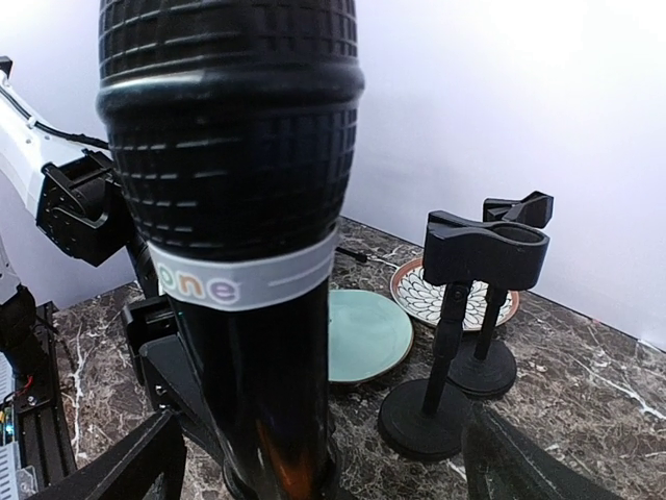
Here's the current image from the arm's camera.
- Cutting the print down the middle and keeping only the left piece, would you still have most of the microphone located at (227,101)?
- yes
- To centre the microphone located at (227,101) by extending the frame, which side should I extend, right or left?
- left
